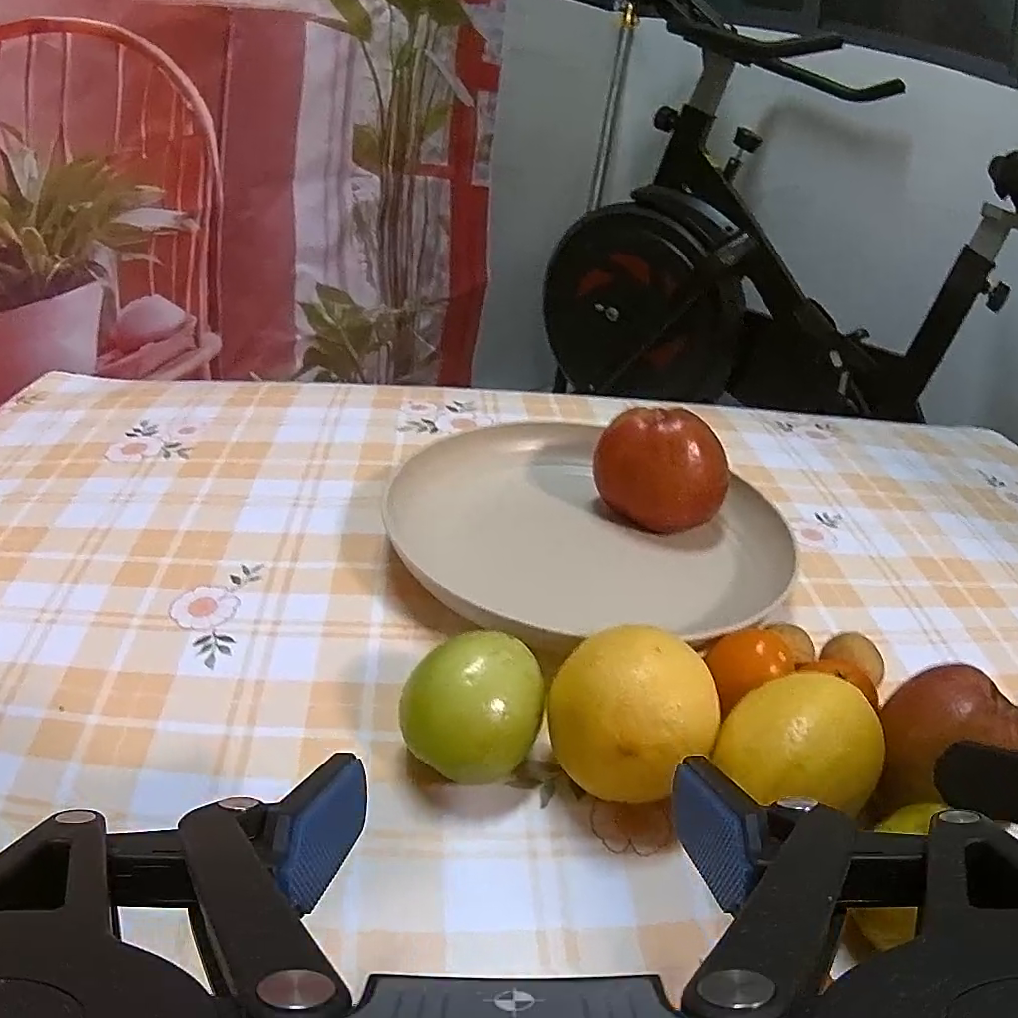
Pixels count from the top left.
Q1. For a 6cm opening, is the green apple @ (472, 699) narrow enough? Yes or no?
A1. Yes

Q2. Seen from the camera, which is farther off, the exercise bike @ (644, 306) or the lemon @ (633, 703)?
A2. The exercise bike

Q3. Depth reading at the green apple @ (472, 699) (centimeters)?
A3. 22.4cm

